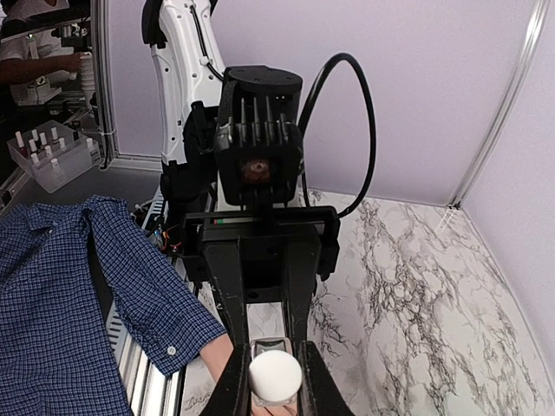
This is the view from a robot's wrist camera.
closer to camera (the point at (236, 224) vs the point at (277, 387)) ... point at (277, 387)
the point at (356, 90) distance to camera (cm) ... 64
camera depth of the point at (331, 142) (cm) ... 72
